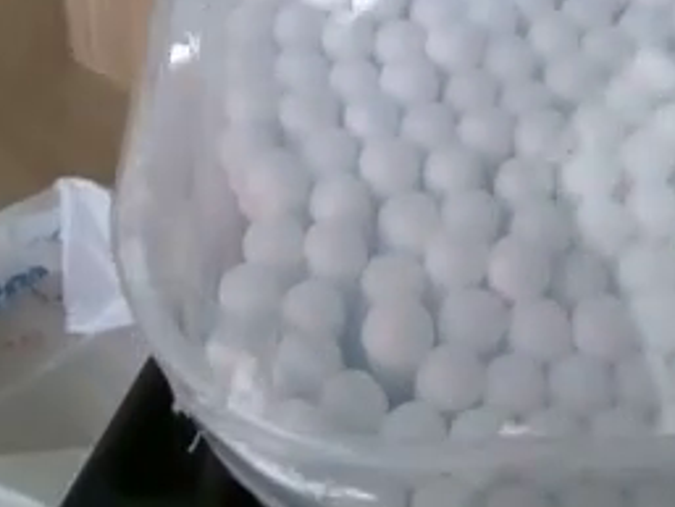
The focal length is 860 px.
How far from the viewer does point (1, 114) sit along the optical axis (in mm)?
841

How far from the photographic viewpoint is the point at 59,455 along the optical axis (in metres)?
0.479

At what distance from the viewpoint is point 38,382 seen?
553 millimetres

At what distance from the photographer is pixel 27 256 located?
59.0cm

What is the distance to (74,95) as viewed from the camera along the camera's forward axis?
875 millimetres

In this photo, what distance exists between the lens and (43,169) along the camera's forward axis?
0.764 meters

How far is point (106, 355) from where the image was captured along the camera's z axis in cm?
56.0

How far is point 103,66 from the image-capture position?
92.9 centimetres
